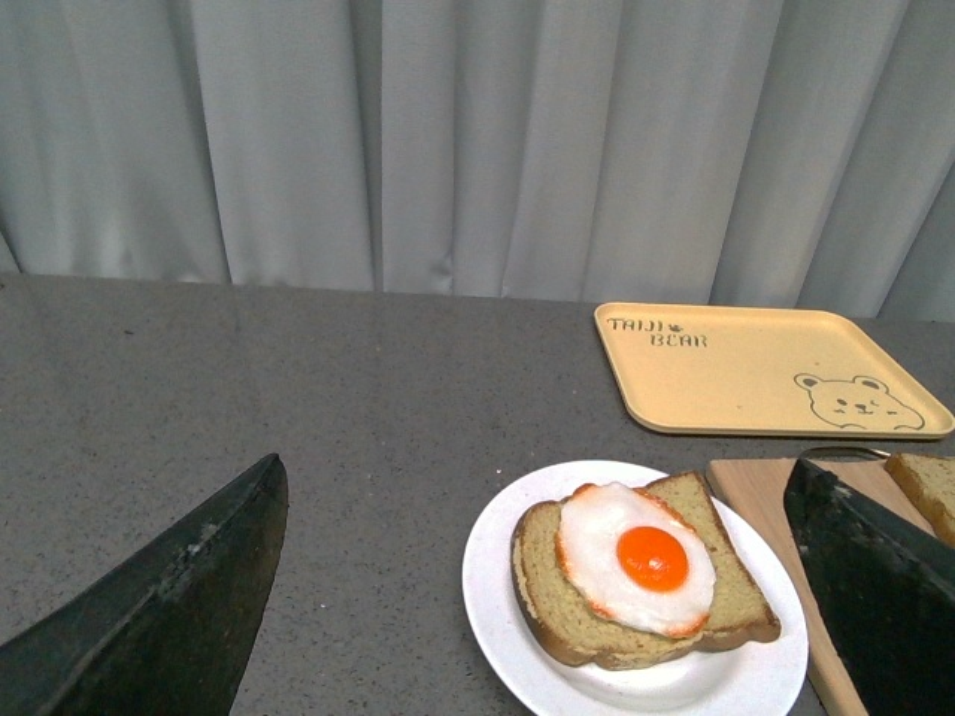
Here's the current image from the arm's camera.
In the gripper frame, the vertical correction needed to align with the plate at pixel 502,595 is 229 mm down.
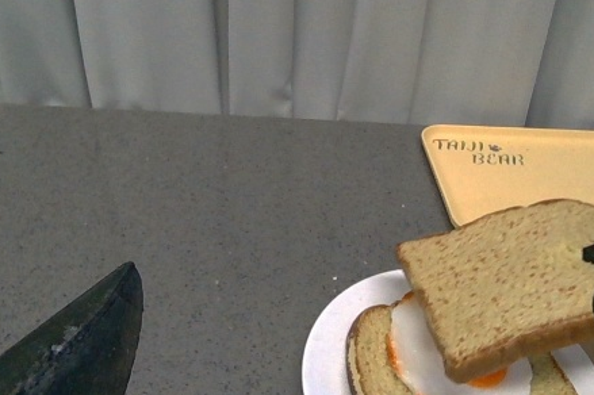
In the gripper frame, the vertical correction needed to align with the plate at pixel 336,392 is 225 mm down.
